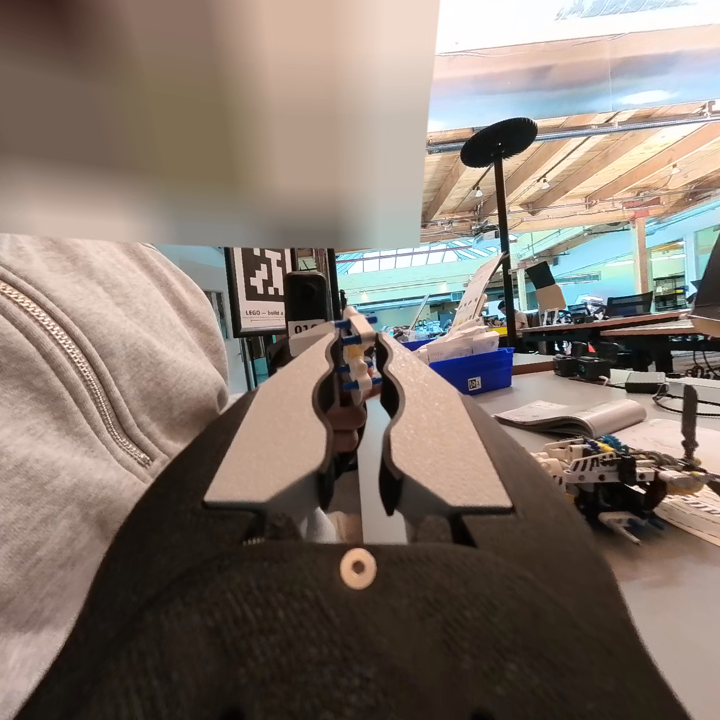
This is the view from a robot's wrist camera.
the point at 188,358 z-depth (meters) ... 0.235
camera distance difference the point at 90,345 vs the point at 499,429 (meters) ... 0.075
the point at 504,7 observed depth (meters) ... 1.737
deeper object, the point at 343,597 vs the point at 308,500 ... point at 308,500
